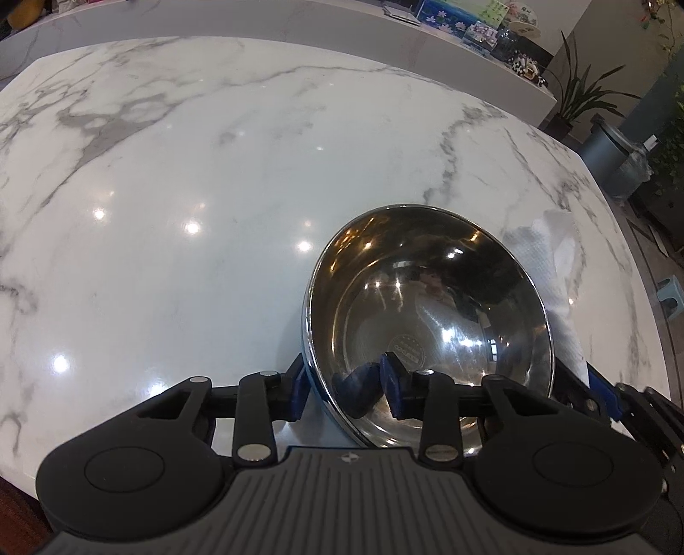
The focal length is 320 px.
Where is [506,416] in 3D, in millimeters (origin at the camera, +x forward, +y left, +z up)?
(67, -39, -33)

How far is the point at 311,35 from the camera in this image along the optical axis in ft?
3.382

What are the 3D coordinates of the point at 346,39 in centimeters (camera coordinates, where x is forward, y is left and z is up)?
(105.3, 0.7, 102.9)

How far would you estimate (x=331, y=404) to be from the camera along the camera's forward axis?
0.365 feet

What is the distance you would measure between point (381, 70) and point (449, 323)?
1.348 feet

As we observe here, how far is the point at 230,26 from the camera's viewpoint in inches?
37.27

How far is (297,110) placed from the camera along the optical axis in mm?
289

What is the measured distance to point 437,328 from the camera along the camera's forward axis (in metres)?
0.171

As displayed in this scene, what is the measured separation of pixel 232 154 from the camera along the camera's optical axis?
23.8 cm

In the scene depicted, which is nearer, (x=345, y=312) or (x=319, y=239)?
(x=345, y=312)

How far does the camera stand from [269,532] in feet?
0.125

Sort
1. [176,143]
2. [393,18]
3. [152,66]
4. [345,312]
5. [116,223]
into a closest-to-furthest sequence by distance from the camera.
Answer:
1. [345,312]
2. [116,223]
3. [176,143]
4. [152,66]
5. [393,18]

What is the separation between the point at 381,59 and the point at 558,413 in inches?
57.98

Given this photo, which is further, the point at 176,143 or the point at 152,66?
the point at 152,66

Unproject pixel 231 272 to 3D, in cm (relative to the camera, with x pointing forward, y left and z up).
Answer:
(19.1, 7.3, 0.8)

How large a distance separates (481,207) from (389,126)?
0.132 metres

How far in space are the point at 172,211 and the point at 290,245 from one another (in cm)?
9.1

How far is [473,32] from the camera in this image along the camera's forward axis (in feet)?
3.416

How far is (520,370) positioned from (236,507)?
0.159 m

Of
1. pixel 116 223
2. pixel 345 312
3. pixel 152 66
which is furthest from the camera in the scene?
pixel 152 66

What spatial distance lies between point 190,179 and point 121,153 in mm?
84

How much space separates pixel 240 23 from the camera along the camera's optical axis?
3.095 feet

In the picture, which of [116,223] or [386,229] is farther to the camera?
[116,223]
